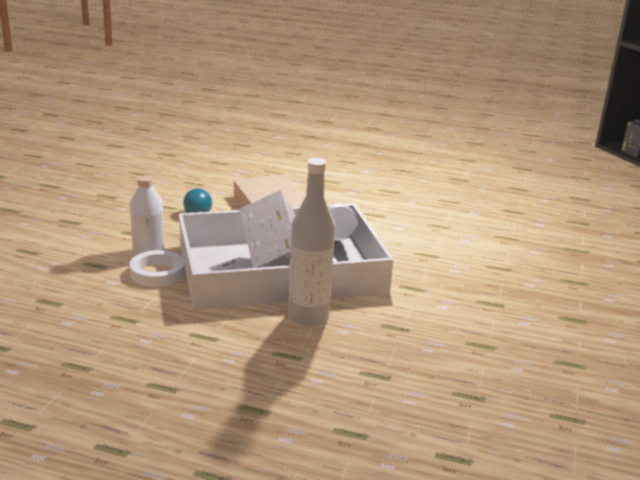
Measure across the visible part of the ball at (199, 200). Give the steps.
Physical size ≈ 6.4 cm
Edge pixels: (183, 200), (212, 200)
Apparent size = 212 - 183 = 29 px
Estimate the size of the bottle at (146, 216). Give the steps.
Physical size ≈ 15.2 cm
Edge pixels: (145, 175), (148, 250)
Apparent size = √((148 - 145)² + (250 - 175)²) = 75 px
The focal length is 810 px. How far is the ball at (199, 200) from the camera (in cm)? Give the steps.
Distance = focal length × physical size / apparent size = 810 × 6.4 / 29 = 178.8 cm
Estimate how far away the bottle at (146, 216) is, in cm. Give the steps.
Distance = focal length × physical size / apparent size = 810 × 15.2 / 75 = 164.2 cm
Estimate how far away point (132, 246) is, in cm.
164.0
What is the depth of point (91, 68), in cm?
289.8
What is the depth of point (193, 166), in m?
2.107
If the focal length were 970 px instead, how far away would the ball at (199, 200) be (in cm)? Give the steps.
Distance = focal length × physical size / apparent size = 970 × 6.4 / 29 = 214.1 cm
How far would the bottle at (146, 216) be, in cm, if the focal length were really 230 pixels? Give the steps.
Distance = focal length × physical size / apparent size = 230 × 15.2 / 75 = 46.6 cm
